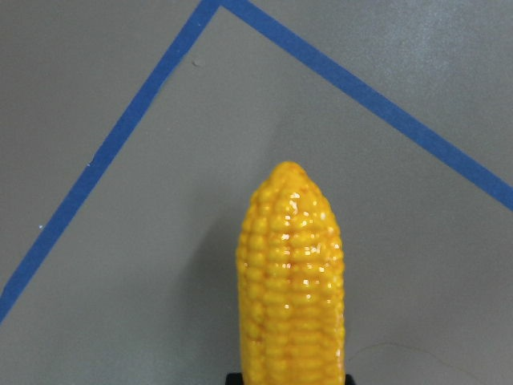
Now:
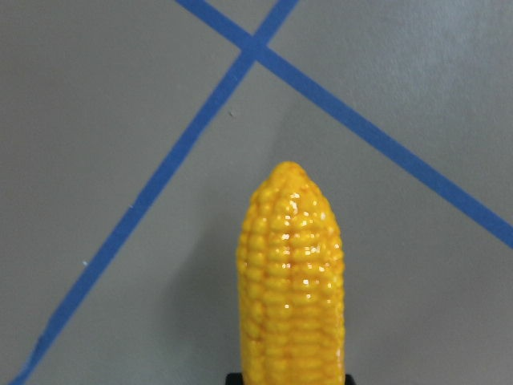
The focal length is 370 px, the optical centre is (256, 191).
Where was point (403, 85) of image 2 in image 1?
[379, 30]
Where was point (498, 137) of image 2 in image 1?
[481, 85]
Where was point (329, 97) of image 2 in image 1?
[300, 44]
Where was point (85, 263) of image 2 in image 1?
[41, 227]
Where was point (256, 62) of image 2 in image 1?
[221, 7]
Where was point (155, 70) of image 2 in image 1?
[112, 17]
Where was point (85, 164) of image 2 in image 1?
[38, 120]
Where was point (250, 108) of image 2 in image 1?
[215, 57]
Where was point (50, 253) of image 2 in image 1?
[3, 217]
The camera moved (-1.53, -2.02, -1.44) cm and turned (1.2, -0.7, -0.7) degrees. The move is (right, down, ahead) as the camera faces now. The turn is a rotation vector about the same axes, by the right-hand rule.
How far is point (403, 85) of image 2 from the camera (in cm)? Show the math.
Same point in image 1: (379, 30)
Lens distortion: small
Without the rotation = (379, 30) rotated by (-1.2, 0.7, 0.7) degrees = (385, 40)
Disparity in y = 40 − 85 = -45 px
Pixels from centre = 40 − 191 = -151 px
Depth = (focal length × move down − pixels from centre × move ahead) / disparity = (370 × (-2.02) − (-151) × (-1.44)) / (-45) = (-747.4 − 217.44) / (-45) = -964.84 / (-45) = 21.4 cm
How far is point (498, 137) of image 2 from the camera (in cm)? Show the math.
Same point in image 1: (481, 85)
Lens distortion: small
Without the rotation = (481, 85) rotated by (-1.2, 0.7, 0.7) degrees = (487, 95)
Disparity in y = 95 − 137 = -42 px
Pixels from centre = 95 − 191 = -96 px
Depth = (focal length × move down − pixels from centre × move ahead) / disparity = (370 × (-2.02) − (-96) × (-1.44)) / (-42) = (-747.4 − 138.24) / (-42) = -885.64 / (-42) = 21.1 cm
